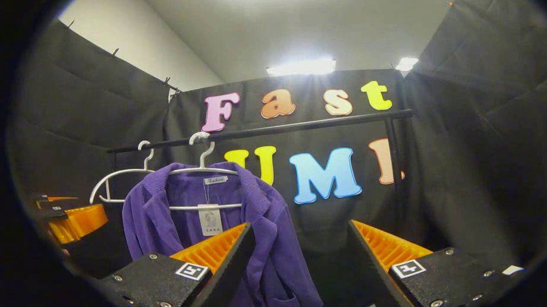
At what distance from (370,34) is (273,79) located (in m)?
1.968

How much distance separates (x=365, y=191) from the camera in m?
0.888

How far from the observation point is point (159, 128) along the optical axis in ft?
3.941

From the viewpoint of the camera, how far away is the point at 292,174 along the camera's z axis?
100.6 centimetres

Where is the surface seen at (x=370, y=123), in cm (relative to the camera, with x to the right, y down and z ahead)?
(57.4, -19.8, 101.5)

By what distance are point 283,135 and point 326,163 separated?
0.304m

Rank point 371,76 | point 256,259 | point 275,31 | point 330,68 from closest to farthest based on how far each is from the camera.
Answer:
point 256,259, point 371,76, point 275,31, point 330,68

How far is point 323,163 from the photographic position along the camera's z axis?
991mm

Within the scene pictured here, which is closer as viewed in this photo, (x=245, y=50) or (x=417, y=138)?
(x=417, y=138)

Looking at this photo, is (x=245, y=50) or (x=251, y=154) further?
(x=245, y=50)

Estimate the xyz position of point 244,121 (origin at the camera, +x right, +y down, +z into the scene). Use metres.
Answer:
(-0.188, -0.225, 1.178)

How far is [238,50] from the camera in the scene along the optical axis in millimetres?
2391

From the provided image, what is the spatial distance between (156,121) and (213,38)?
1.764 m

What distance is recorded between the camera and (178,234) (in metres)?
0.350

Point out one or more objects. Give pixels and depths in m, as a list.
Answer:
- garment [198, 228]: 0.378 m

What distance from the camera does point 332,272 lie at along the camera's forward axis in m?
0.788

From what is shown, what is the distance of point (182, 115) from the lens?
4.166ft

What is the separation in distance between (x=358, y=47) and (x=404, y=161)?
236.1cm
